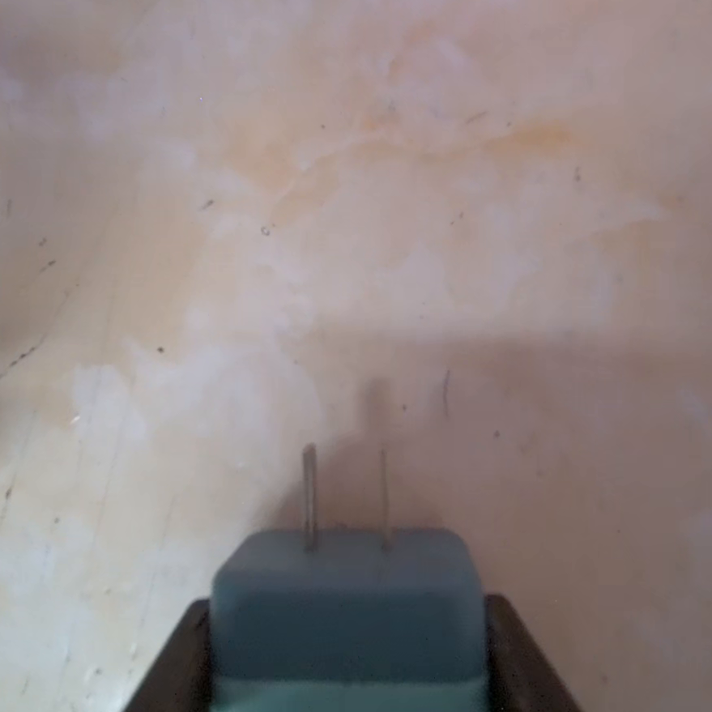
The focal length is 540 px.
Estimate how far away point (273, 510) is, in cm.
11.1
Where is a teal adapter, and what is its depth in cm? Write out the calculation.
Location: (349, 700)
Edge pixels: (210, 638), (485, 638)
Size in the image = 485 - 210 = 275 px
Physical size ≈ 4.0 cm
Distance from the camera = focal length · physical size / size in the image = 540 · 4.0 / 275 = 7.9 cm
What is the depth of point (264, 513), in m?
0.111
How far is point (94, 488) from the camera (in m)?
0.118
